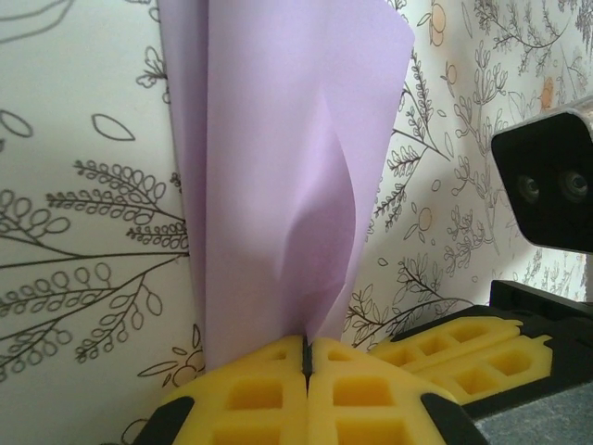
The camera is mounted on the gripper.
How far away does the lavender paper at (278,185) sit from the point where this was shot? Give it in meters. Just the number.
0.079
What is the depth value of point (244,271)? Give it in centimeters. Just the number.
7.8
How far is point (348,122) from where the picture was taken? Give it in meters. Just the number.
0.094
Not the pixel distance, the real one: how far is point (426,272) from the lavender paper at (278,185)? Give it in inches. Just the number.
3.3
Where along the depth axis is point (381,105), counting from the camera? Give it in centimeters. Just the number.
10.1
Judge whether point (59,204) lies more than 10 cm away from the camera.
no
